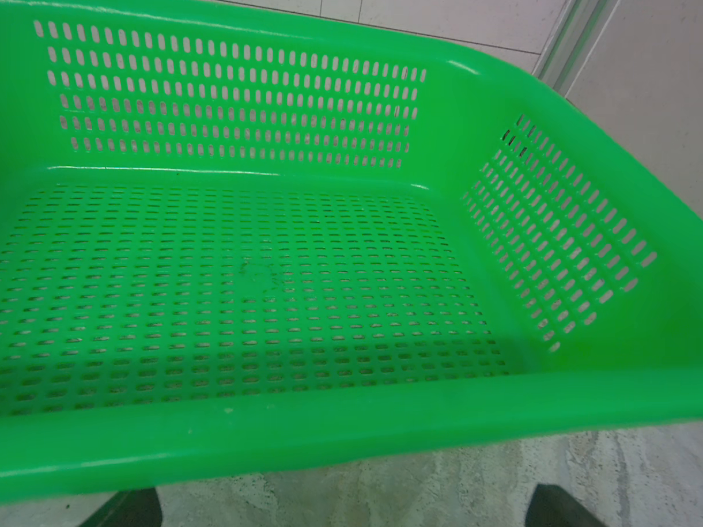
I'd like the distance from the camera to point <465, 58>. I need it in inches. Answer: ~10.9 in.
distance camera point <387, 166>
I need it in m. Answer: ~0.315 m.
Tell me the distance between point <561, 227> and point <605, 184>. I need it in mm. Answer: ~30 mm.
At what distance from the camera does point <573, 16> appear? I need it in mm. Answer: ~360 mm.
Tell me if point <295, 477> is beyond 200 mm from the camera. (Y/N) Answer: N.
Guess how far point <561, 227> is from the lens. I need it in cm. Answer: ~22.5 cm.
